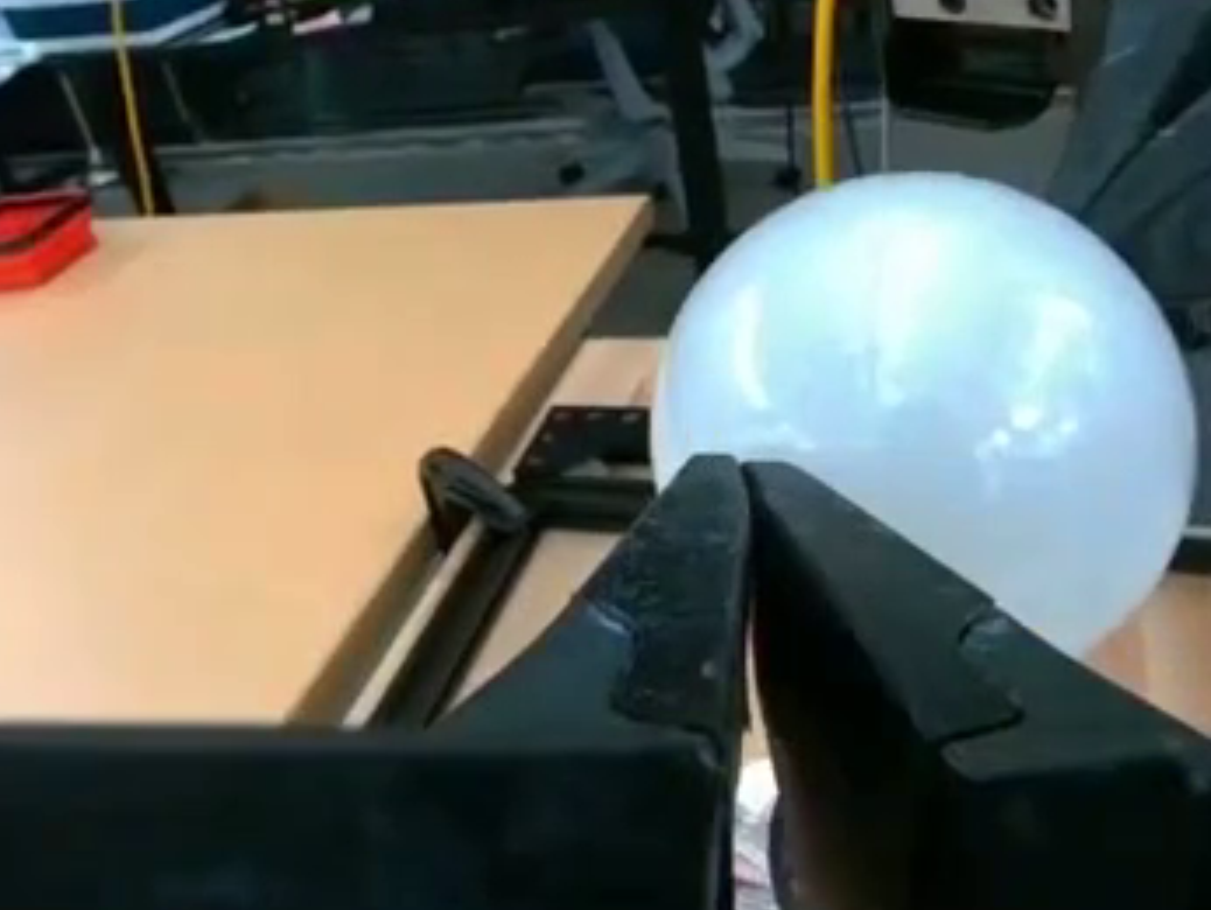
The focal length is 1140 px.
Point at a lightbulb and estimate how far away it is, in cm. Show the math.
Location: (925, 344)
Edge pixels: (704, 280), (1192, 483)
Span in the image = sqrt((1192 - 704)^2 + (483 - 280)^2) = 529 px
Actual span: about 5.9 cm
Depth = focal length * actual span / span in the image = 1140 * 5.9 / 529 = 12.7 cm
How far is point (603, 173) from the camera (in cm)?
279.9
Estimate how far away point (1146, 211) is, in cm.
13.8
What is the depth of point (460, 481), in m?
0.551
